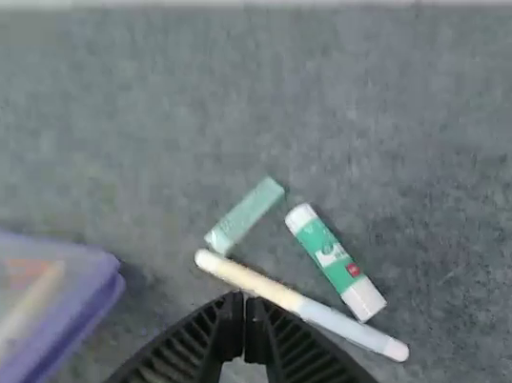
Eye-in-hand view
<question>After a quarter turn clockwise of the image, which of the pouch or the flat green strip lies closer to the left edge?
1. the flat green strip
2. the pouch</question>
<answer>2.</answer>
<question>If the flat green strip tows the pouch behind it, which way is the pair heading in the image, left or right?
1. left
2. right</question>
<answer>2.</answer>
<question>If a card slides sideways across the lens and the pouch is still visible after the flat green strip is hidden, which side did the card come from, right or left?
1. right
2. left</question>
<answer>1.</answer>
